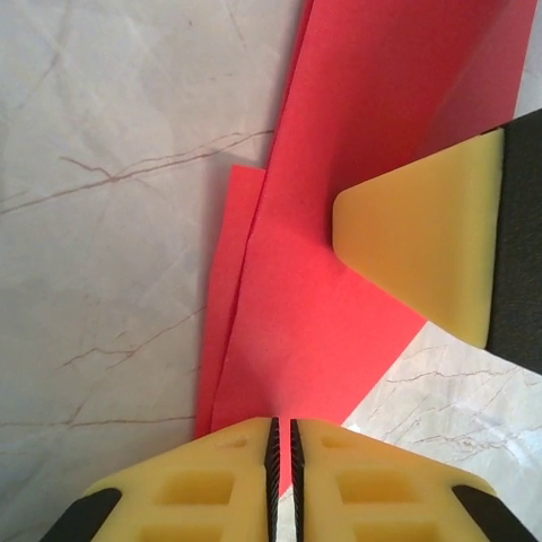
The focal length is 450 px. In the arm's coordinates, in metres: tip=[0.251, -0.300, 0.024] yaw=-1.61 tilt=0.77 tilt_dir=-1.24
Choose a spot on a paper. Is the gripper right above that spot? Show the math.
Paper: at (398, 79)
Going straight down, the gripper lands at: (257, 423)
Offset right in the picture ≈ 0.040 m
Offset up in the picture ≈ 0.077 m
Picture right, in the arm's axes = (cos(yaw), sin(yaw)) = (cos(-1.61), sin(-1.61)) = (-0.039, -0.999)
Picture up, in the arm's axes = (-sin(yaw), cos(yaw)) = (0.999, -0.039)
Move = offset right × picture right + offset up × picture up = 0.040 × (-0.039, -0.999) + 0.077 × (0.999, -0.039) = (0.075, -0.043) m
Goal = tip + move = (0.251, -0.300) + (0.075, -0.043) = (0.326, -0.343) m
Distance to move = √(0.075² + (-0.043)²) = 0.086 m
Lined up (within 0.02 m)? 0.086 ≥ 0.02, so no
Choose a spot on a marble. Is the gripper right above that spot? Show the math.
Marble: at (92, 123)
Going straight down, the gripper lands at: (257, 423)
Offset right in the picture ≈ -0.030 m
Offset up in the picture ≈ 0.062 m
Picture right, in the arm's axes = (cos(yaw), sin(yaw)) = (cos(-1.61), sin(-1.61)) = (-0.039, -0.999)
Picture up, in the arm's axes = (-sin(yaw), cos(yaw)) = (0.999, -0.039)
Move = offset right × picture right + offset up × picture up = -0.030 × (-0.039, -0.999) + 0.062 × (0.999, -0.039) = (0.063, 0.028) m
Goal = tip + move = (0.251, -0.300) + (0.063, 0.028) = (0.314, -0.272) m
Distance to move = √(0.063² + 0.028²) = 0.069 m
Lined up (within 0.02 m)? 0.069 ≥ 0.02, so no
